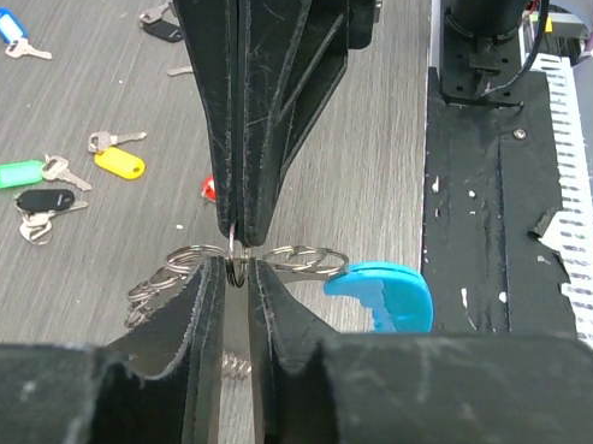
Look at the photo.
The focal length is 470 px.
Input: Would you say the green-tagged key near (7, 176) sits to the right of the claw?
Output: No
Input: Which way do we move the yellow-tagged key near (117, 161) to line it up with the gripper, right or left in the photo?
Output: Right
Input: Is the black-tagged key near (34, 200) more than 10 cm distant from the gripper fingertips along a straight line?
Output: Yes
